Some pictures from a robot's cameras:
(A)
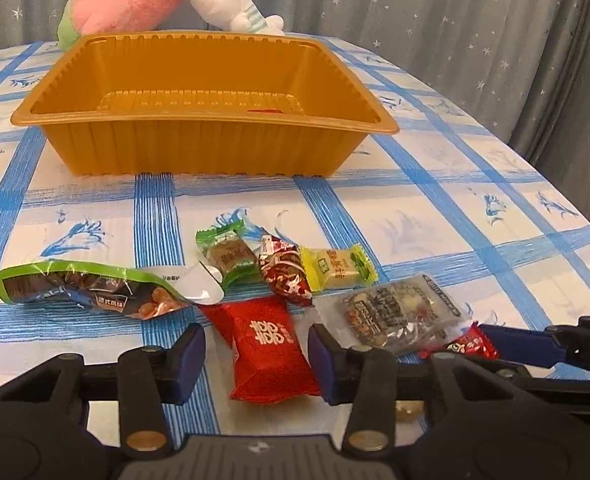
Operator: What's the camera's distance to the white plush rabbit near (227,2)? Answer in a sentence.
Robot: Along the camera's viewing axis, the white plush rabbit near (227,2) is 43.7 centimeters out.
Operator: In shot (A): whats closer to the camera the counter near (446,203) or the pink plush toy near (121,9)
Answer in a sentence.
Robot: Comparing the counter near (446,203) with the pink plush toy near (121,9), the nearer to the camera is the counter.
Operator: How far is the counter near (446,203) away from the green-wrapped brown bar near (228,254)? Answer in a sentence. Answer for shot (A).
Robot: A straight line from the counter near (446,203) to the green-wrapped brown bar near (228,254) would be 20.5 centimeters long.
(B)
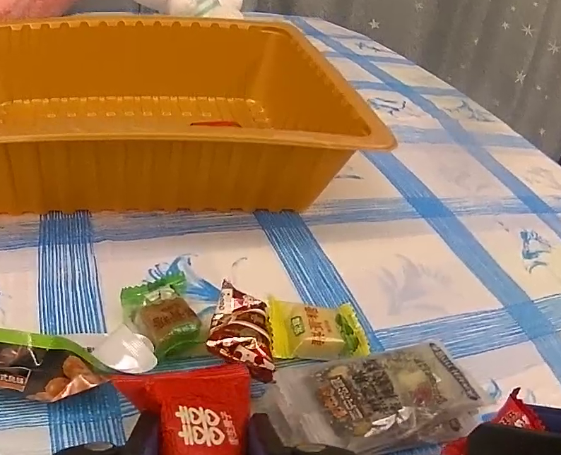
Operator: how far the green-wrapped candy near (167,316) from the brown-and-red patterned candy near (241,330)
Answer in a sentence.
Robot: A straight line from the green-wrapped candy near (167,316) to the brown-and-red patterned candy near (241,330) would be 3.1 centimeters long.
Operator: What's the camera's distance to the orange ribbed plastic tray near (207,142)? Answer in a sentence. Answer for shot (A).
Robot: The estimated depth of the orange ribbed plastic tray near (207,142) from the camera is 24.7 centimeters.
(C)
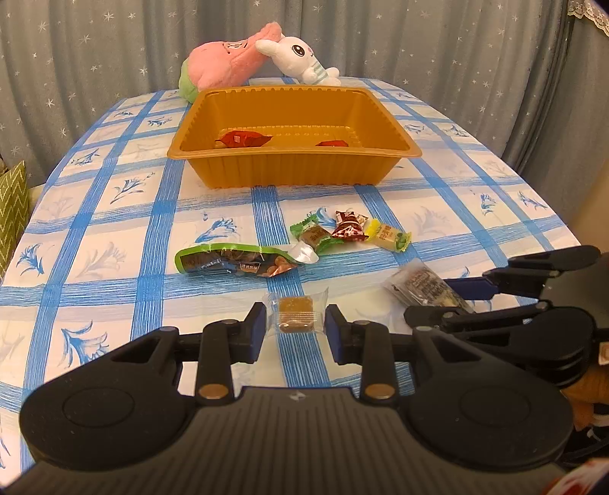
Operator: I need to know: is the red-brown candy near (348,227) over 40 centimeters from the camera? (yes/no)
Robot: no
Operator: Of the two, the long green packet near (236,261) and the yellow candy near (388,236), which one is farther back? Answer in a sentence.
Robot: Between the long green packet near (236,261) and the yellow candy near (388,236), the more distant from the lens is the yellow candy.
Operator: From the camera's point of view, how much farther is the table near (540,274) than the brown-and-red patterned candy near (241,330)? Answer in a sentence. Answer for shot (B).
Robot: Compared with the brown-and-red patterned candy near (241,330), the table near (540,274) is farther from the lens by 11.2 centimeters.
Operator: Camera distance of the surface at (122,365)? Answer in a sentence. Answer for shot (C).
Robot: Measured from the camera, the surface at (122,365) is 6.2 centimeters away.
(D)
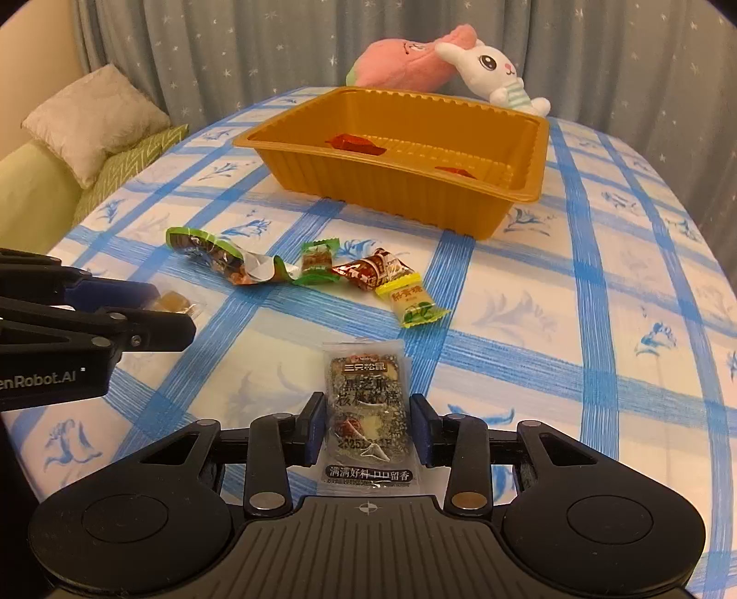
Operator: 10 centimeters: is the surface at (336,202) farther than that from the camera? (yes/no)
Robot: yes
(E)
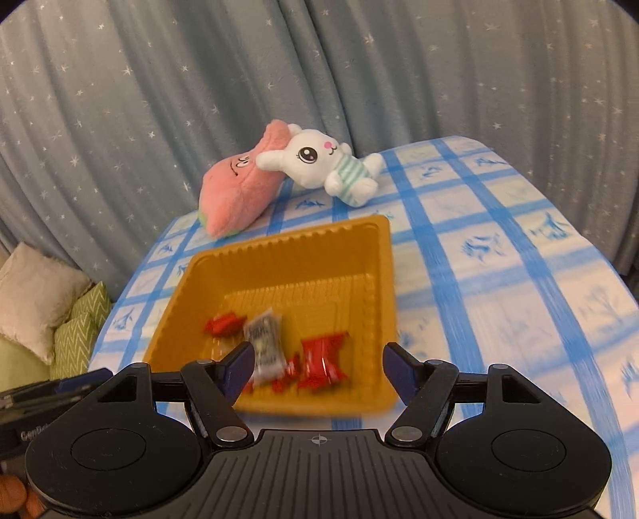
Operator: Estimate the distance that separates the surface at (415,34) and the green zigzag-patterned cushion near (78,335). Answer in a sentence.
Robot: The real-world distance between the surface at (415,34) and the green zigzag-patterned cushion near (78,335) is approximately 121.8 centimeters.
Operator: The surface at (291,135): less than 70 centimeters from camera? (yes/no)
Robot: yes
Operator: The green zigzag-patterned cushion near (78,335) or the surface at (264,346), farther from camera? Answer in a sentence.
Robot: Of the green zigzag-patterned cushion near (78,335) and the surface at (264,346), the one sitting further away is the green zigzag-patterned cushion near (78,335).
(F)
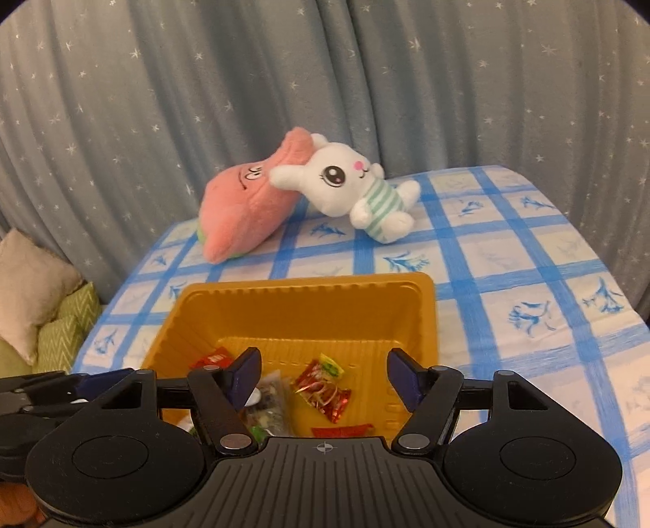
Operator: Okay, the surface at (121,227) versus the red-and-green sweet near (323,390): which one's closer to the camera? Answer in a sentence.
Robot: Out of the surface at (121,227) and the red-and-green sweet near (323,390), closest to the camera is the red-and-green sweet near (323,390).
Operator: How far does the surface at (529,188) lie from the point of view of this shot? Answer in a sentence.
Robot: From the viewpoint of this photo, the surface at (529,188) is 42.9 centimeters away.
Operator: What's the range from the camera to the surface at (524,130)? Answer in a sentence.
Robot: The camera is separated from the surface at (524,130) by 50.1 centimeters.
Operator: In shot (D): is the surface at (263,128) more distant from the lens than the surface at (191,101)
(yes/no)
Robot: no
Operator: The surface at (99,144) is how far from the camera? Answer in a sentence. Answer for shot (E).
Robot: The range from the camera to the surface at (99,144) is 61.6 centimeters.
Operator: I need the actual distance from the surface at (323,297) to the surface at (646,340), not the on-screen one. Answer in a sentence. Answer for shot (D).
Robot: The real-world distance between the surface at (323,297) and the surface at (646,340) is approximately 23.6 centimeters.
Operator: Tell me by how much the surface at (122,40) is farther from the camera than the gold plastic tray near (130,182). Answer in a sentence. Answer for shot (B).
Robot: Along the depth axis, the surface at (122,40) lies beyond the gold plastic tray near (130,182) by 11.7 centimeters.
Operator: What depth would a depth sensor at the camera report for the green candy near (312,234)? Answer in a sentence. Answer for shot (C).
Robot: In camera coordinates, the green candy near (312,234) has a depth of 25.4 centimeters.
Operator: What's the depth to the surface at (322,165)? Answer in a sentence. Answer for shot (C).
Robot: Along the camera's viewing axis, the surface at (322,165) is 29.7 centimeters out.
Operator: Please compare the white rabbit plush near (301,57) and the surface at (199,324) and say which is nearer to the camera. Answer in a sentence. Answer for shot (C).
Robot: Comparing the white rabbit plush near (301,57) with the surface at (199,324), the nearer to the camera is the surface at (199,324).
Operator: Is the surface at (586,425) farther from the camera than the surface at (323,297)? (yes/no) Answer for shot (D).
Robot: no
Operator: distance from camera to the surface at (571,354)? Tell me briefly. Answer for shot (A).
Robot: The surface at (571,354) is at a depth of 14.5 centimeters.
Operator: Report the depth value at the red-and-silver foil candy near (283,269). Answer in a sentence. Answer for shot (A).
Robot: Looking through the camera, the red-and-silver foil candy near (283,269) is about 19.2 centimeters away.
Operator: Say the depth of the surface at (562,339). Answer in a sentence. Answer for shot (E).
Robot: By my estimate, the surface at (562,339) is 20.8 centimeters from the camera.
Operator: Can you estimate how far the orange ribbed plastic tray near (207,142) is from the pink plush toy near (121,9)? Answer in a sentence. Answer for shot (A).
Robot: Between the pink plush toy near (121,9) and the orange ribbed plastic tray near (207,142), the distance is 32.3 centimeters.
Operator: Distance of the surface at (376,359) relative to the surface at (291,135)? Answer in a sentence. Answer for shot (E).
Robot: The actual distance between the surface at (291,135) and the surface at (376,359) is close to 37.0 centimeters.
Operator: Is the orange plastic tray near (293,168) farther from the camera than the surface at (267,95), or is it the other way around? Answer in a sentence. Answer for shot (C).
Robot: For the orange plastic tray near (293,168) versus the surface at (267,95), the deeper object is the surface at (267,95).
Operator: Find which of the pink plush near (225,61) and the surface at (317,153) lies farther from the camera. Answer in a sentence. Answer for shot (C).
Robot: Of the two, the pink plush near (225,61) and the surface at (317,153), the farther is the pink plush near (225,61).
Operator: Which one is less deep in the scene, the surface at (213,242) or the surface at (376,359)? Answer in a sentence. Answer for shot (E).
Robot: Of the surface at (213,242) and the surface at (376,359), nearest the camera position is the surface at (376,359).
